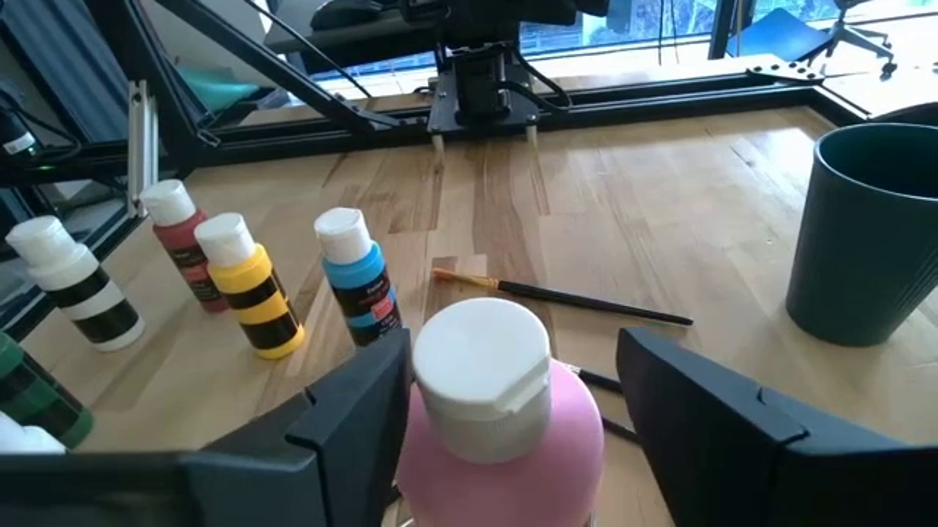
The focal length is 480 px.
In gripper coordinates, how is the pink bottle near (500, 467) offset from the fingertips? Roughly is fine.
0.01 m to the left, 0.02 m down and 0.02 m back.
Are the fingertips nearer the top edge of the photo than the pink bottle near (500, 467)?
Yes.
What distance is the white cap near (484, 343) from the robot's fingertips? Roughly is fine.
Roughly 0.02 m.
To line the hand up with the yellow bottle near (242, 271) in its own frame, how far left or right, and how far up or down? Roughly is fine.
0.15 m to the left and 0.05 m down.
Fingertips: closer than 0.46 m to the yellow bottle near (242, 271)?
Yes.
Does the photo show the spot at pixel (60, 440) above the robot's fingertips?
No.
